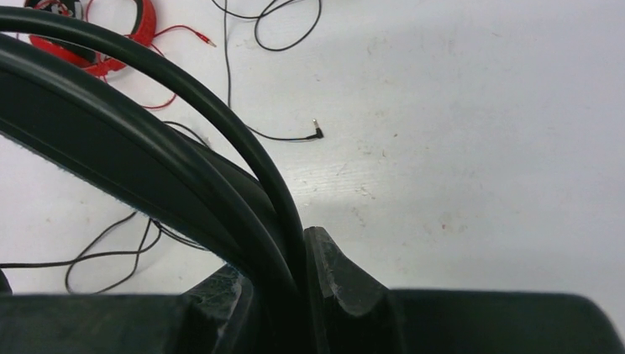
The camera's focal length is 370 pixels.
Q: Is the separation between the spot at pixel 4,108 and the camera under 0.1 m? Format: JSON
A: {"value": true}
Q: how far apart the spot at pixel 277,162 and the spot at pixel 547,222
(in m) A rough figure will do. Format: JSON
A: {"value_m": 0.34}
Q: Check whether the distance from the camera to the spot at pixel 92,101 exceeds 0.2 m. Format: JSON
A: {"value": false}
